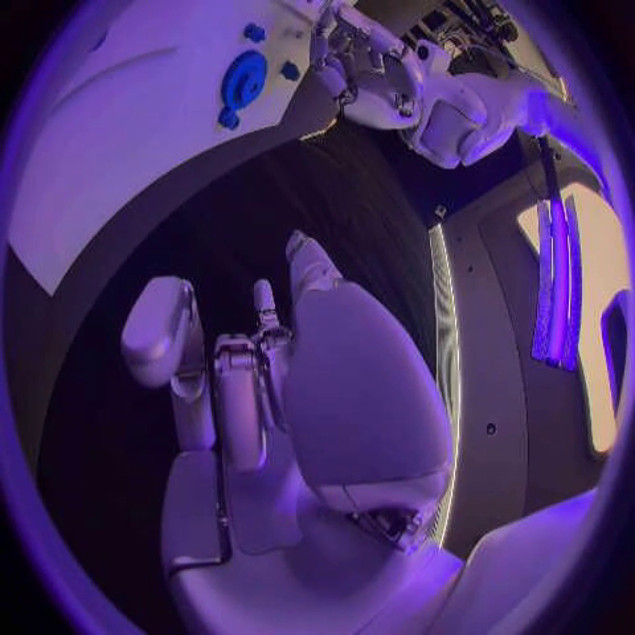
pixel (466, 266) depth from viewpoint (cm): 162.4
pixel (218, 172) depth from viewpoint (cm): 24.4
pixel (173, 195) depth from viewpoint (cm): 17.9
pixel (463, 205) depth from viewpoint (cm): 195.0
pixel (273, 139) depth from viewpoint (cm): 31.2
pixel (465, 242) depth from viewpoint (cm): 174.3
